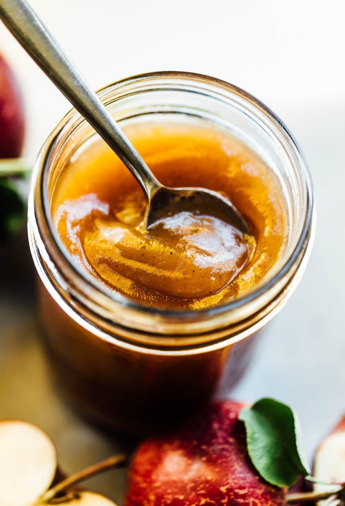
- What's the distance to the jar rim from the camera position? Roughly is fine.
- 24 centimeters.
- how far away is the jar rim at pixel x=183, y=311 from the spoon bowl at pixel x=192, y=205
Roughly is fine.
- 5 centimeters.
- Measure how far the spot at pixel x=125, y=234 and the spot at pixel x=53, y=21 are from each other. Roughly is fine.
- 16 centimeters.
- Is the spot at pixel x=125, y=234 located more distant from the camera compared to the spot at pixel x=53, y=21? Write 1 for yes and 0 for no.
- 0
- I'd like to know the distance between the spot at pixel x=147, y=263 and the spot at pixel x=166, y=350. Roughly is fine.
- 3 centimeters.
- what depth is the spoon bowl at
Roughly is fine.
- 28 centimeters.
